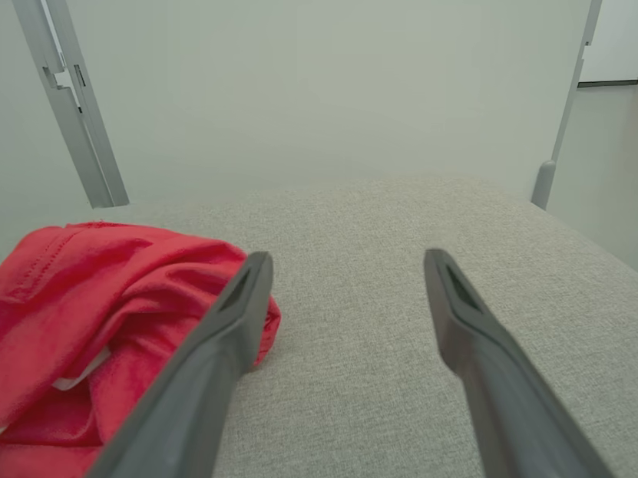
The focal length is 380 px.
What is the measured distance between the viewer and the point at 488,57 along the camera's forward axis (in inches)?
28.96

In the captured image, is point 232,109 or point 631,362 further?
point 232,109

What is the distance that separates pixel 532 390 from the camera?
0.213 ft

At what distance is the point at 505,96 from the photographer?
78.4cm

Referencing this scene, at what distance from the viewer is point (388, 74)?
2.372 feet

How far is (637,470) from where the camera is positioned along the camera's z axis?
187 millimetres

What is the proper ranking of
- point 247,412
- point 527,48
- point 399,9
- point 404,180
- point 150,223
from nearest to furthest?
point 247,412, point 150,223, point 404,180, point 399,9, point 527,48

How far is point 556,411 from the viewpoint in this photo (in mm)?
62

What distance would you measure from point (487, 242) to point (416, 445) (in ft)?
0.723

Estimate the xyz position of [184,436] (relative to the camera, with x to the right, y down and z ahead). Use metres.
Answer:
(-0.021, 0.032, 0.062)

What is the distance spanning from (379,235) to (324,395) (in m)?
0.182

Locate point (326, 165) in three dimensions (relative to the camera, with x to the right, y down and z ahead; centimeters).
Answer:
(1.7, -15.5, 79.9)

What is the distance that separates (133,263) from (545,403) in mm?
189

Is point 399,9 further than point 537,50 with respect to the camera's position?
No

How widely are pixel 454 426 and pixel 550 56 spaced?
83.4 centimetres

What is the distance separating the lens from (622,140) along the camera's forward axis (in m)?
1.970

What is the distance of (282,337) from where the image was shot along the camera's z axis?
262 mm

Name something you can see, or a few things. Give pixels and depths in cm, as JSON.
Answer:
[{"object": "garment", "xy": [80, 317], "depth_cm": 18.3}]
